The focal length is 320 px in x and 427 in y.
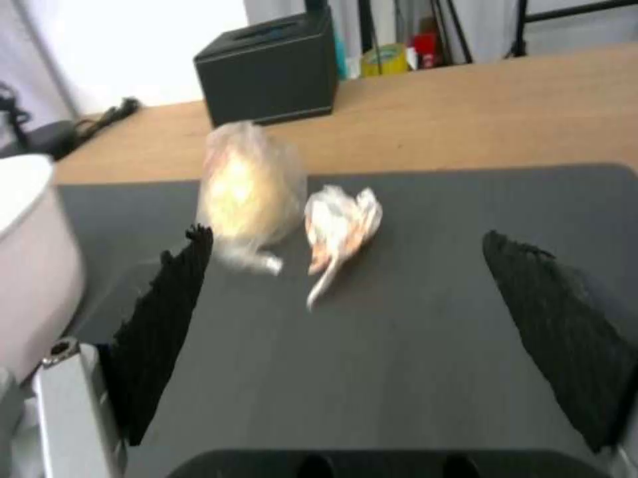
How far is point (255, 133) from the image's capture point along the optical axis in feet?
0.957

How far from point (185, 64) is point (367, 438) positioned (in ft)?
2.240

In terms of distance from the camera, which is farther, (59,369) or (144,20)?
(144,20)

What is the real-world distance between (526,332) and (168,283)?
10.7 cm

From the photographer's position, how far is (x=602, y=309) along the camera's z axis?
75 millimetres

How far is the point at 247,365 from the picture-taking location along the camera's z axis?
23.7 centimetres

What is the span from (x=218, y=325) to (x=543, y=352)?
0.230 m

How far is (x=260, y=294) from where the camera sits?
0.915 ft

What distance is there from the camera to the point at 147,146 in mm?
569

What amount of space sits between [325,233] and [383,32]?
5.180ft

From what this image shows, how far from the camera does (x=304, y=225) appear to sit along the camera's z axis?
32.7cm

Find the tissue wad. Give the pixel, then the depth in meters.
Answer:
(340, 226), 0.257 meters

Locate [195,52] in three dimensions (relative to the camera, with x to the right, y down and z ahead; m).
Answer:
(-0.253, -0.286, 0.656)

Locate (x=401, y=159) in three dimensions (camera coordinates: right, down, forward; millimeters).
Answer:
(95, -70, 374)

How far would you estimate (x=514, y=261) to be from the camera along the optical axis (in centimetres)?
10.2

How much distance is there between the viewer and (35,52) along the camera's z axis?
28.95 inches

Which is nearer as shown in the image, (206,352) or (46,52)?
(206,352)
